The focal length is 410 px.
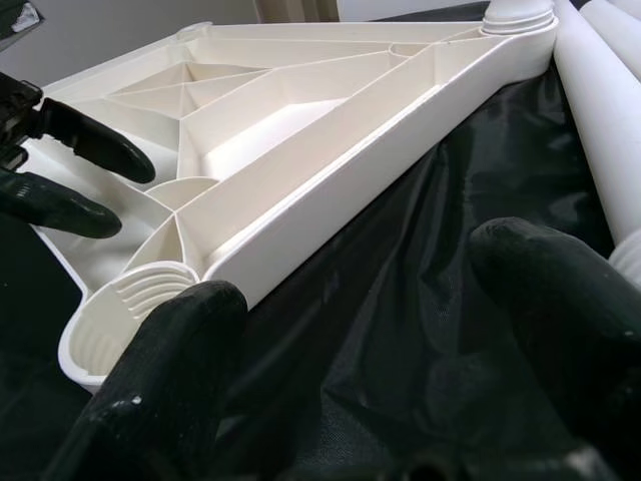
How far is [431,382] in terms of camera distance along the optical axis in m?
0.134

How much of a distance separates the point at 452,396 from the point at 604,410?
2.85 inches

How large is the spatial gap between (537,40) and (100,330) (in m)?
0.321

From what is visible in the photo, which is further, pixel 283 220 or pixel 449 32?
pixel 449 32

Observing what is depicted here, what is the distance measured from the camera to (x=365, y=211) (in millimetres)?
207

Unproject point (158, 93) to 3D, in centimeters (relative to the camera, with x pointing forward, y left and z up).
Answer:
(35.7, 14.3, 12.4)

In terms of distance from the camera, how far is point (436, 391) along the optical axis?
13.1cm

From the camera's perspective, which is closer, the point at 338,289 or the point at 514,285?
the point at 514,285

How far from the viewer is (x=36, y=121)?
24.0 centimetres

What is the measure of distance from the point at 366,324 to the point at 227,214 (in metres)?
0.080

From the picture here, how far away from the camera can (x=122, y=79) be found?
0.464 meters

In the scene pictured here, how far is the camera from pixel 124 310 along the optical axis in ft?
0.464

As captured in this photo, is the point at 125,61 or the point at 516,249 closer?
the point at 516,249

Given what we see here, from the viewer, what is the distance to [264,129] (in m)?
0.329

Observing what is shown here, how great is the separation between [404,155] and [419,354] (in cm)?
11.2

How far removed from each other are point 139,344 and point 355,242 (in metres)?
0.139

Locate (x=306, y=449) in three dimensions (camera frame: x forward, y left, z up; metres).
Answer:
(0.124, 0.004, -0.066)

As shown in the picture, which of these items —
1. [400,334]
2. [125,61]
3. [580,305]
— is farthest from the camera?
[125,61]

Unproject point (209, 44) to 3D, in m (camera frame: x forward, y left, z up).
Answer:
(0.509, 0.139, 0.239)

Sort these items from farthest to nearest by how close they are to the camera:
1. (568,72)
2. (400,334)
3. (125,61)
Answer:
(125,61) > (568,72) > (400,334)

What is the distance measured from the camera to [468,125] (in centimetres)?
26.1

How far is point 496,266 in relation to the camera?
0.289 ft
